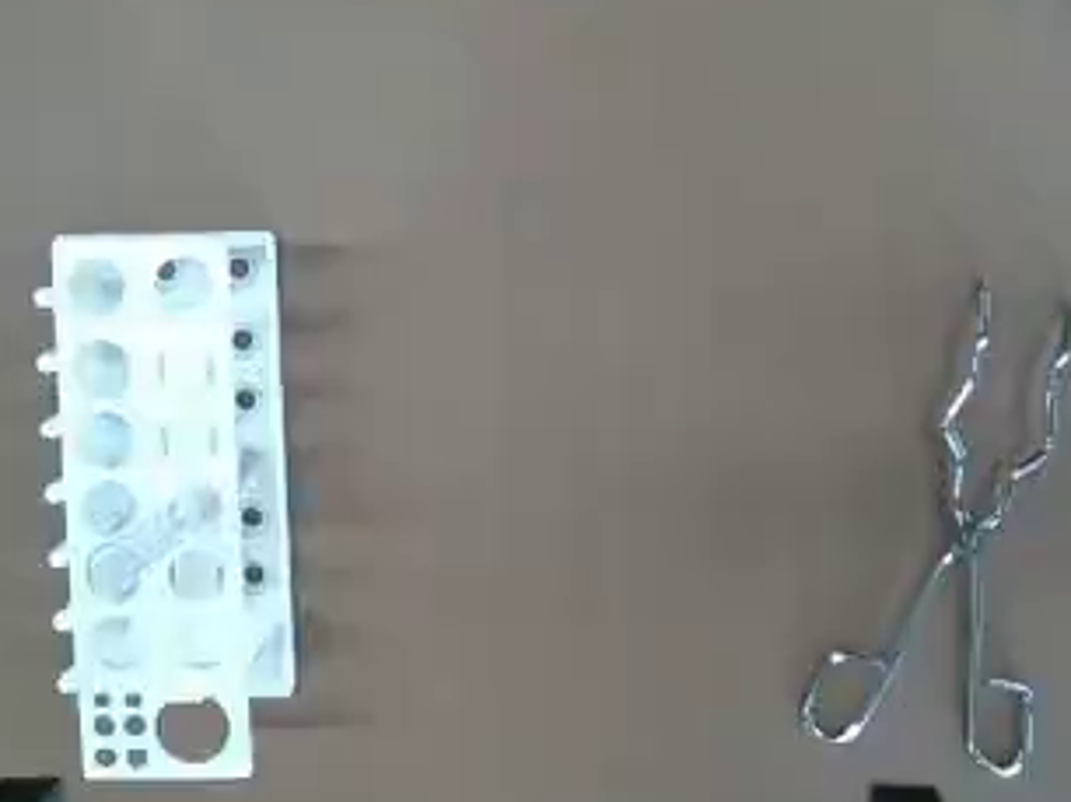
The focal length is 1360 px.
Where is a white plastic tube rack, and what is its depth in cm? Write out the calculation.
Pixel: (162, 502)
Endpoints: (155, 234), (185, 780)
Size in pixels = sqrt((185 - 155)**2 + (780 - 234)**2) = 547 px
Real size ~ 22.1 cm
Depth = focal length * real size / size in pixels = 1360 * 22.1 / 547 = 54.9 cm
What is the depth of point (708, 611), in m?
0.645
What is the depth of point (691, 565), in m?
0.643
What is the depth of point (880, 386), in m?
0.630
